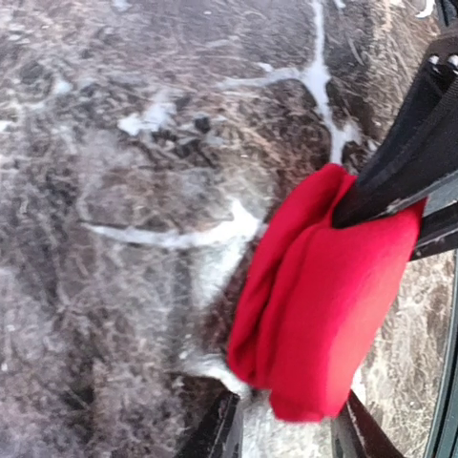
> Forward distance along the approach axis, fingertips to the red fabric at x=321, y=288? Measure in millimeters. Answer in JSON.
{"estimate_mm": 8}
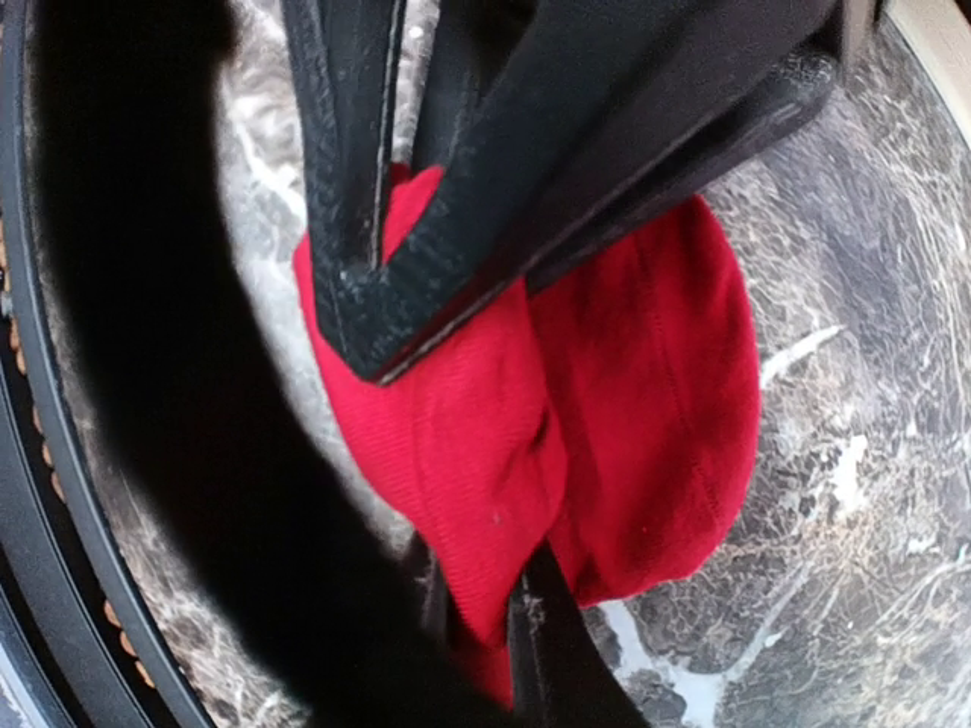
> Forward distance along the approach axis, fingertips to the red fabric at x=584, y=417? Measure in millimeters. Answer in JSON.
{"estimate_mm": 25}
